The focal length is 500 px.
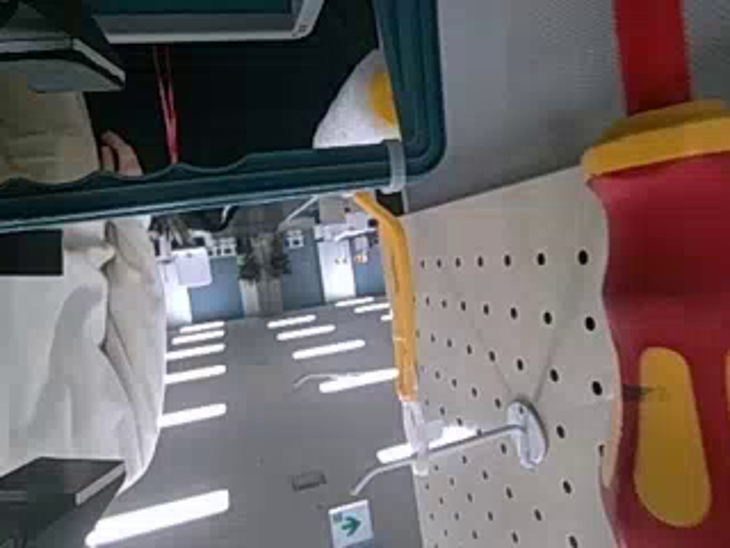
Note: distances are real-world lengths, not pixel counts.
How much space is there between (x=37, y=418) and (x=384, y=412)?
10.036ft

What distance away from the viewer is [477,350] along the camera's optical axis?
0.317m

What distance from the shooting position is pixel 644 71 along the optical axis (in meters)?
0.077

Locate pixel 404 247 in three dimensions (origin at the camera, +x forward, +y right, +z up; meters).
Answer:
(0.244, 0.020, 0.013)

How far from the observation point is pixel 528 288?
25.5cm

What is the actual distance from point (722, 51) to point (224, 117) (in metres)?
1.509

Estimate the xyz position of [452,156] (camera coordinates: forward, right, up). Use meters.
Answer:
(0.371, 0.066, 0.088)

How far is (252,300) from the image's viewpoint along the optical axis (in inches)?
199.29

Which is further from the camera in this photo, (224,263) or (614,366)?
(224,263)

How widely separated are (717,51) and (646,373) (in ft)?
0.506

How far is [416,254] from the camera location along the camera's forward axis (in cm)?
39.2

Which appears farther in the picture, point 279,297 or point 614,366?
point 279,297

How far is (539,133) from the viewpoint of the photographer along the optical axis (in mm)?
270

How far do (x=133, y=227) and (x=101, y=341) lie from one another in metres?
0.231

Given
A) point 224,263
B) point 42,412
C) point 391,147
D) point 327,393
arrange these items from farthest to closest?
point 224,263
point 327,393
point 42,412
point 391,147

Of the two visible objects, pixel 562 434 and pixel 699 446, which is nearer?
pixel 699 446

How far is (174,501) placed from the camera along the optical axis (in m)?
3.139

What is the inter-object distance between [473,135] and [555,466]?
21.3 cm

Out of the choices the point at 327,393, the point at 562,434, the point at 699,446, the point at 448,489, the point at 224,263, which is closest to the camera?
the point at 699,446

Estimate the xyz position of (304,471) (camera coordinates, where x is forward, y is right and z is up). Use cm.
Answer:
(327.2, -40.1, -131.4)

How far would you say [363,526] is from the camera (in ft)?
9.453

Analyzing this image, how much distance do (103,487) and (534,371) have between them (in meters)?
0.208

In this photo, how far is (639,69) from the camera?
0.253 feet
